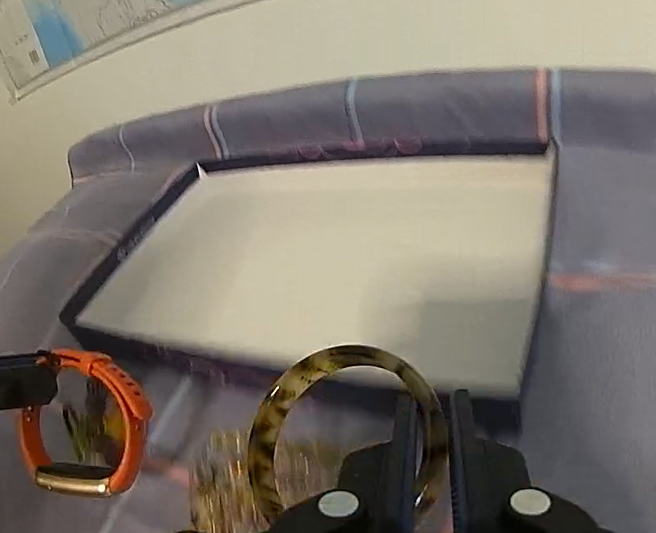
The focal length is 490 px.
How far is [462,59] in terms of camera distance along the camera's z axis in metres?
0.367

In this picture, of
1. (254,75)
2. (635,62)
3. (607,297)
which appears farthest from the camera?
(254,75)

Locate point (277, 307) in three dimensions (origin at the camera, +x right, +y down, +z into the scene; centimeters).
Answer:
(-2.9, 2.3, 28.4)

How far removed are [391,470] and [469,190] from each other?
25.3 centimetres

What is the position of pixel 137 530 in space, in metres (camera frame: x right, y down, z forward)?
(-0.098, 0.123, 0.200)

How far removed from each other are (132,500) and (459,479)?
19.8cm

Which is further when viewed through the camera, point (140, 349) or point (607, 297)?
point (140, 349)

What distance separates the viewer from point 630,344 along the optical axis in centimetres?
18.7

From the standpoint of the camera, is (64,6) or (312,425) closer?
(312,425)

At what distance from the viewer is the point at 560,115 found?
1.095ft

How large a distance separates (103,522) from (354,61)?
0.395 meters

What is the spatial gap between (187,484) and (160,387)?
0.070 metres

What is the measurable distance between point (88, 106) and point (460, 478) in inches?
27.76

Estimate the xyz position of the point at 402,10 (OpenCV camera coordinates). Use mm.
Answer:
(52, -211, 363)

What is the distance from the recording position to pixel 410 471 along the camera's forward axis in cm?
8.4

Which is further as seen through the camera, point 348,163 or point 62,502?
point 348,163

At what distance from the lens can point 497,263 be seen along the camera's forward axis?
252 mm

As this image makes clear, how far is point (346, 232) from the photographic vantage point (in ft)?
1.032

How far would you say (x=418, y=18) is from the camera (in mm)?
361

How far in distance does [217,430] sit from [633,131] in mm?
347

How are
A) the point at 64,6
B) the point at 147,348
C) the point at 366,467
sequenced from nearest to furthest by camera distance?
the point at 366,467 < the point at 147,348 < the point at 64,6

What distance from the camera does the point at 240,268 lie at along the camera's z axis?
32.4cm

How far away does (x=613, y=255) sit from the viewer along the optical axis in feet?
0.751
